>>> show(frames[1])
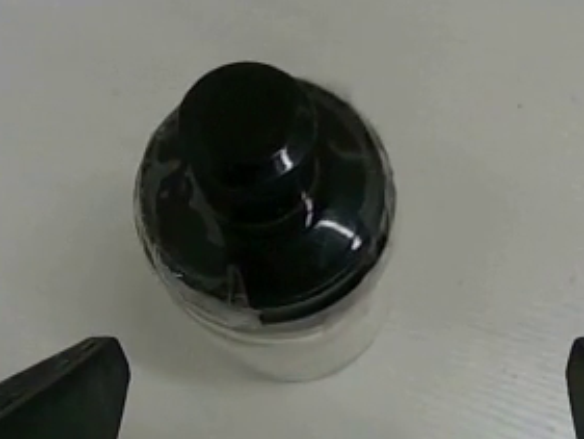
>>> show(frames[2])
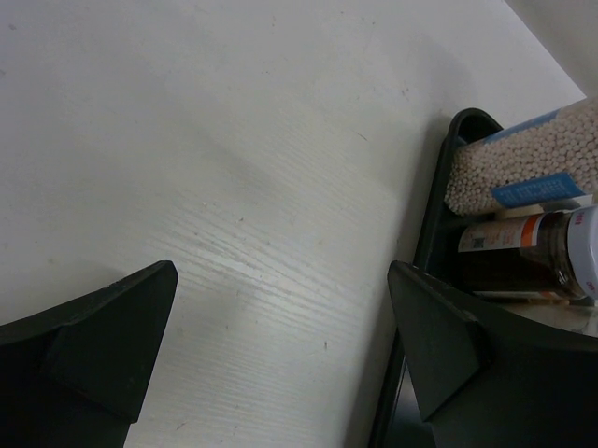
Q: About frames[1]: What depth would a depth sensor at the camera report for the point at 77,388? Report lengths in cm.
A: 13.0cm.
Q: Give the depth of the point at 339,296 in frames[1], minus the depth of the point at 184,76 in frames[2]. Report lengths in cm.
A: -2.7cm.
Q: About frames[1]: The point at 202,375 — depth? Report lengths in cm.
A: 27.9cm.
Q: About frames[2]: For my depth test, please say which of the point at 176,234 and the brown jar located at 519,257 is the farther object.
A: The brown jar located at 519,257.
